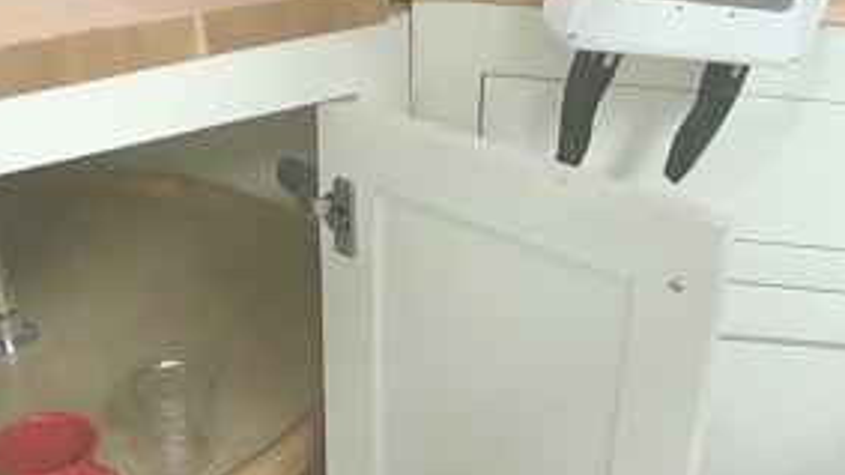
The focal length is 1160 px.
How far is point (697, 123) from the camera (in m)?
0.804
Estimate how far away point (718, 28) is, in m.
0.746
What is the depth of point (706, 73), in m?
0.796
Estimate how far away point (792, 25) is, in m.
0.770
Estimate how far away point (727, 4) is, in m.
0.737
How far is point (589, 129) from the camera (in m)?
0.763
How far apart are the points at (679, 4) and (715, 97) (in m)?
0.093
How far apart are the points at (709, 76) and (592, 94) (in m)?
0.100
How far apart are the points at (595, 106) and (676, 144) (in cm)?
10.0
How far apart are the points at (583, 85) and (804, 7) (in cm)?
15.6
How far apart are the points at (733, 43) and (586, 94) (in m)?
0.102
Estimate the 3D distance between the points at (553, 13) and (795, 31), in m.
0.180
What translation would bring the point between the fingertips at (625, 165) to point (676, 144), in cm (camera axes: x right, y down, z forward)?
3.8, -1.6, 1.3
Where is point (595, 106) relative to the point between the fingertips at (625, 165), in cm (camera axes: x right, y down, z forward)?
-2.9, -3.5, -5.8
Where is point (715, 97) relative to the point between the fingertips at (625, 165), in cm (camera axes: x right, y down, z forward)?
5.7, -4.5, -2.1
